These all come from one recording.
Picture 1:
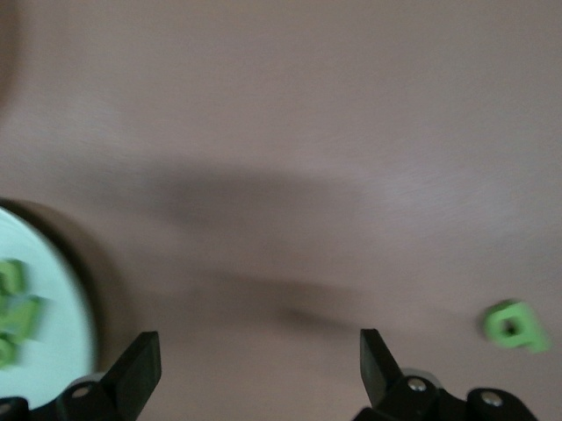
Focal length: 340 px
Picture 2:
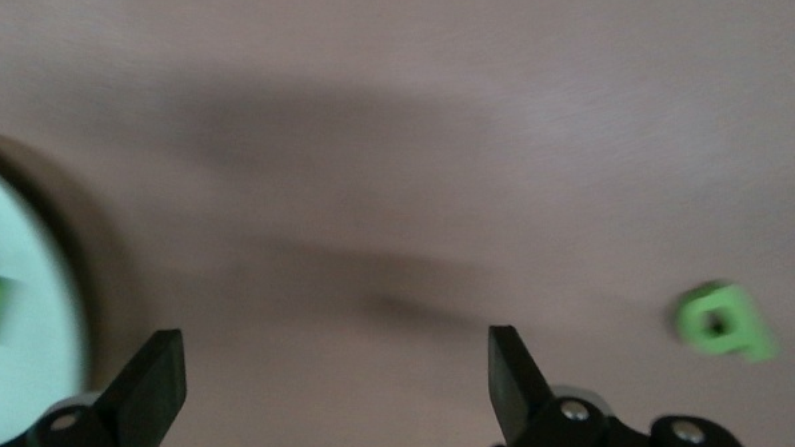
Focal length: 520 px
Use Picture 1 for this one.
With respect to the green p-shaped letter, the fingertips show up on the left side of the frame.
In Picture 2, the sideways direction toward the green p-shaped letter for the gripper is right.
